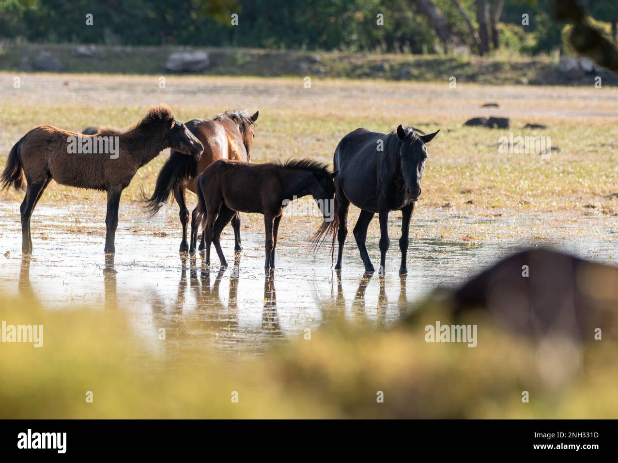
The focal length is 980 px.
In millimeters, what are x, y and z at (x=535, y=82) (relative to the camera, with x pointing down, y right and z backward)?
(-6640, 10078, -43510)

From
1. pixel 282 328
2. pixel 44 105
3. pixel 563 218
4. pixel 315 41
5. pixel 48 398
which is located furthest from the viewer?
pixel 315 41

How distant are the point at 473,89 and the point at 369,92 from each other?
189 inches

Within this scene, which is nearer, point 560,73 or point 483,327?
point 483,327

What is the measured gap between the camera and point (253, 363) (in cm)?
691

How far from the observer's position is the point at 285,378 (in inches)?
207

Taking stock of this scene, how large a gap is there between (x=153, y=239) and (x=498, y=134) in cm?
1552

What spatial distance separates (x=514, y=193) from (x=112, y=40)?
38822 millimetres

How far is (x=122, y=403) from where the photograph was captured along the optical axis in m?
4.72

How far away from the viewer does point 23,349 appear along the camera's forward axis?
526 centimetres

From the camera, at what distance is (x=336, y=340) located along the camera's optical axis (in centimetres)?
587

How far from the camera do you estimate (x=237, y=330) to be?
809 centimetres

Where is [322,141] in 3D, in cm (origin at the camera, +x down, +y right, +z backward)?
(-224, 34, -2428)

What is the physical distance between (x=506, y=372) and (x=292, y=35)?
50483mm

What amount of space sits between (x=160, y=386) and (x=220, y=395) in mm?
800

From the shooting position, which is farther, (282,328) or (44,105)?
(44,105)

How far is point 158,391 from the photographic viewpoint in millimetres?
5308

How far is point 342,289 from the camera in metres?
10.1

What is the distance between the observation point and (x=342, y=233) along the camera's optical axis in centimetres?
1182

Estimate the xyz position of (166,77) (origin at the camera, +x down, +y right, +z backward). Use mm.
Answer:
(-6793, -6271, -42963)

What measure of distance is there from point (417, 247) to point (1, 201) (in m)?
7.45

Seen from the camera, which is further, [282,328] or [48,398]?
[282,328]

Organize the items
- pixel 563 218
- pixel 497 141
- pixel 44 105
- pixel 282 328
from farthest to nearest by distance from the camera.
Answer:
pixel 44 105 → pixel 497 141 → pixel 563 218 → pixel 282 328
